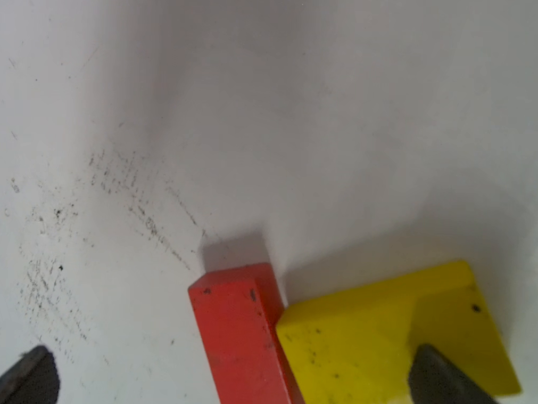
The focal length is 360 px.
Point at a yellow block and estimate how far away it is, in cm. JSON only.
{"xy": [350, 335], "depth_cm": 10.8}
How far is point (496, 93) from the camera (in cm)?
9.7
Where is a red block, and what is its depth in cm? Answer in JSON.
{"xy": [233, 298], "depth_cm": 12.5}
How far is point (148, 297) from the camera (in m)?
0.16
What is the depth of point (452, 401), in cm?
7.8
